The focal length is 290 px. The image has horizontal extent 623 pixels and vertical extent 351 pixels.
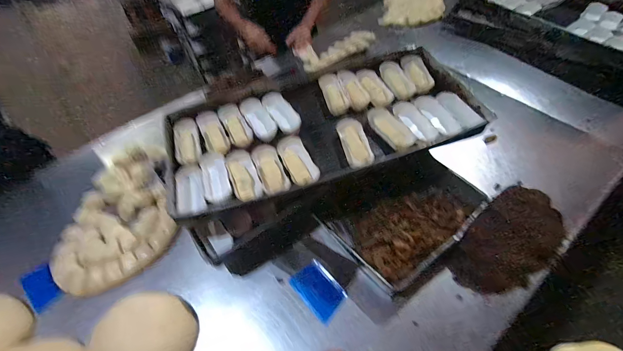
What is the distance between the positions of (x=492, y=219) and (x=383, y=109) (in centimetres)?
38.4

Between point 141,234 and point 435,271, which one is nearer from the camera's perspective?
point 435,271

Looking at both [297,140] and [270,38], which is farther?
[270,38]

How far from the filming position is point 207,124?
0.80m

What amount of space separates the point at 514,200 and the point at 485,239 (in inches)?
4.82

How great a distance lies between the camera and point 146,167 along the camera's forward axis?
895 mm

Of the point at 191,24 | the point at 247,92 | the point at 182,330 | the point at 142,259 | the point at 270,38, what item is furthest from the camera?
the point at 191,24

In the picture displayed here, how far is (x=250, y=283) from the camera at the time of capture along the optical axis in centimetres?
69.5

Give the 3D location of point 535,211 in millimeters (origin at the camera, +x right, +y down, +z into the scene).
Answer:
(541, 86, 708)

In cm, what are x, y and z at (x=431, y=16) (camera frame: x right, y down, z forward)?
(53.2, -70.4, 129.8)

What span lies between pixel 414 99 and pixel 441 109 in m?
0.09

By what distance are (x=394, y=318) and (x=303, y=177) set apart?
14.94 inches

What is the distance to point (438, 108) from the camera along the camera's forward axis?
0.79 m

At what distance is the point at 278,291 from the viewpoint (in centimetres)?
68.9

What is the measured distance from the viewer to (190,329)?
64.8cm

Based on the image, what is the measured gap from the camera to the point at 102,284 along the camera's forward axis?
69.1 centimetres

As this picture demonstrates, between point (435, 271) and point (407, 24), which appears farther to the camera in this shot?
point (407, 24)

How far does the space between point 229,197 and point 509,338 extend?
2.222ft

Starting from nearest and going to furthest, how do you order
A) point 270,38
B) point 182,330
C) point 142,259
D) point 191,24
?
point 182,330, point 142,259, point 270,38, point 191,24

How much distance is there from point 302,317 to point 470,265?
1.325 ft

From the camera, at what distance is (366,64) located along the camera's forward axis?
90.6 cm

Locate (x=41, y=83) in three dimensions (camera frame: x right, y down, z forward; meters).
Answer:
(-0.862, -0.295, 0.937)

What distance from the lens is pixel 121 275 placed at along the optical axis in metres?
0.70
